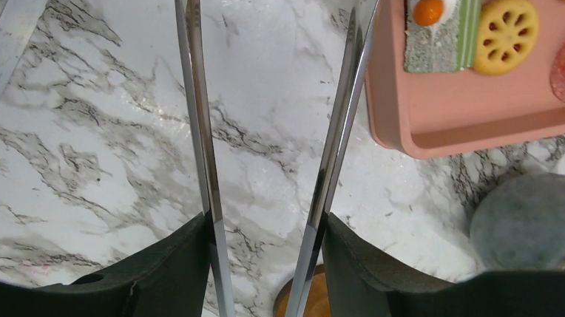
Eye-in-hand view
Input: Which direction, right or left, do you sweep the yellow cookie to get it farther from the gripper, as the camera sees it?
a) right
b) left
Output: a
Input: Assuming x increases rightward, does the yellow cookie have a smaller x-coordinate than the image's centre pixel?
a) yes
b) no
Output: b
